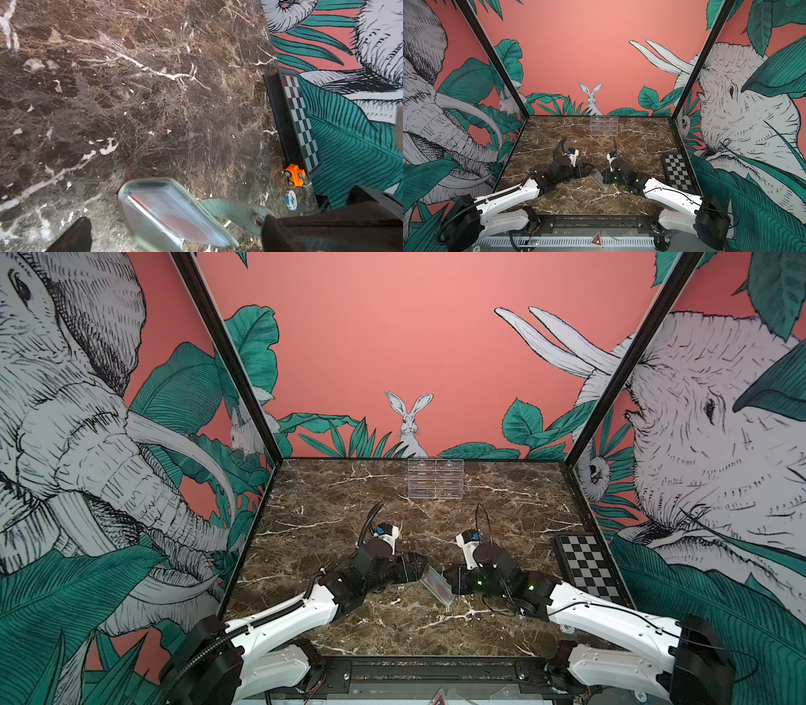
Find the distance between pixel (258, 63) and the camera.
51.7 cm

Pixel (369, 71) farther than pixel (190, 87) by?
25.6 cm

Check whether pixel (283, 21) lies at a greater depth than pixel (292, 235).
Yes

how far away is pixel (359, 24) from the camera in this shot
57.0 cm

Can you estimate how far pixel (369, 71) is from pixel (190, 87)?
51.9 cm

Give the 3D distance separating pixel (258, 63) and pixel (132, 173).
42.0 cm

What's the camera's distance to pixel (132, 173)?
21.6 cm

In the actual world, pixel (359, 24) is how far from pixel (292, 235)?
67.8 cm

